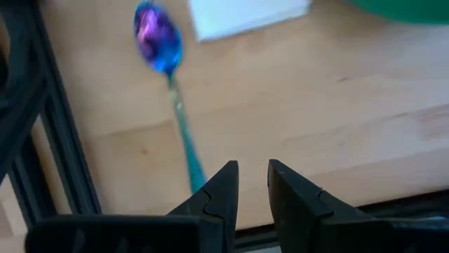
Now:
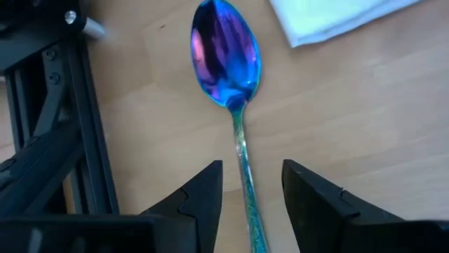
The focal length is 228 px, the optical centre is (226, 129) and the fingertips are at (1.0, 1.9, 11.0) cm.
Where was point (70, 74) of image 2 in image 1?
[28, 27]
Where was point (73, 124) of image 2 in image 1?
[39, 74]
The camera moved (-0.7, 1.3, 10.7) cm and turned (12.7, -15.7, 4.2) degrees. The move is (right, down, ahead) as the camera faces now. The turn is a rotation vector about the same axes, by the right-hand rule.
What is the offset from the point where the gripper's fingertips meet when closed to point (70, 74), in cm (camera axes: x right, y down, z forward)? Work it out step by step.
In image 1: (28, 27)
Lens distortion: small
Without the rotation = (28, 27) rotated by (-12.7, 15.7, -4.2) degrees = (122, 104)
Disparity in x = 122 − 70 = 52 px
Pixels from centre = 122 − 226 = -104 px
Depth = (focal length × move right − pixels from centre × move ahead) ÷ disparity = (228 × (-0.7) − (-104) × 10.7) ÷ 52 = (-159.6 − (-1112.8)) ÷ 52 = 953.2 ÷ 52 = 18.3 cm
Right of the camera ≈ -12.7 cm
Down from the camera ≈ -4.5 cm
Offset = (right, down, depth) − fingertips = (-12.7, -4.5, 18.3) − (1.0, 1.9, 11.0) = (-13.7, -6.4, 7.3) cm
If I closed now, would that point be between the fingertips? no
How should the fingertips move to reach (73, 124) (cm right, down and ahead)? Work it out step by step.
In image 1: (39, 74)
Lens distortion: small
Without the rotation = (39, 74) rotated by (-12.7, 15.7, -4.2) degrees = (127, 140)
Disparity in x = 127 − 73 = 54 px
Pixels from centre = 127 − 226 = -99 px
Depth = (focal length × move right − pixels from centre × move ahead) ÷ disparity = (228 × (-0.7) − (-99) × 10.7) ÷ 54 = (-159.6 − (-1059.3)) ÷ 54 = 899.7 ÷ 54 = 16.7 cm
Right of the camera ≈ -11.4 cm
Down from the camera ≈ -0.3 cm
Offset = (right, down, depth) − fingertips = (-11.4, -0.3, 16.7) − (1.0, 1.9, 11.0) = (-12.4, -2.2, 5.7) cm
If I closed now, would that point be between the fingertips? no
